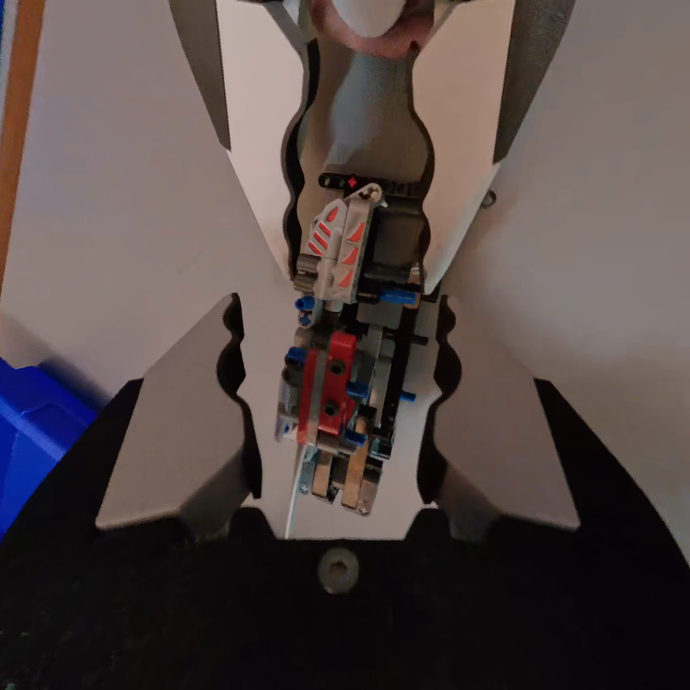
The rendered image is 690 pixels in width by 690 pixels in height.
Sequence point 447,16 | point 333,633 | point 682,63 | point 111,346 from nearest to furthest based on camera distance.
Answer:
point 333,633, point 447,16, point 682,63, point 111,346

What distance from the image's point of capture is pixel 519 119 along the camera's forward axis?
0.323 ft

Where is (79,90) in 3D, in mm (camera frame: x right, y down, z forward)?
(-172, -165, 217)

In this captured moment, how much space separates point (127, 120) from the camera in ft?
0.701

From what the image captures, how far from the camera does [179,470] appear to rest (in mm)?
68

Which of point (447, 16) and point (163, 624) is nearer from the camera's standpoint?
point (163, 624)

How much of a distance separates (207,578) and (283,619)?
1.2cm

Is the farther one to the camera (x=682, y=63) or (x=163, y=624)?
(x=682, y=63)

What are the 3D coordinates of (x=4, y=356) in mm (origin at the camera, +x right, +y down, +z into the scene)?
(-314, 9, 318)

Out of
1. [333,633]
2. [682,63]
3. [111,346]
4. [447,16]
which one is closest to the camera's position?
[333,633]

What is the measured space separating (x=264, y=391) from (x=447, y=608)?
0.701ft

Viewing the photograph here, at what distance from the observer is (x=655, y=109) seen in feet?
0.477

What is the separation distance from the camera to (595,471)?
0.070m

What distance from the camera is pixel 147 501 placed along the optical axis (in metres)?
0.063

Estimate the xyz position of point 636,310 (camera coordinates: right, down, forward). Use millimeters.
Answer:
(142, -18, 171)

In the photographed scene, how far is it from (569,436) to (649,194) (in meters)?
0.147

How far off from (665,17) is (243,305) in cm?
24.3

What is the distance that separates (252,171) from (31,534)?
0.115 meters

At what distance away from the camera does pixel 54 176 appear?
0.795 feet

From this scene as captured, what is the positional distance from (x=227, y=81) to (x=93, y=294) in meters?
0.231

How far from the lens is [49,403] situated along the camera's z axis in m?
0.270

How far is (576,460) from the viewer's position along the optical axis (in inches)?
2.82
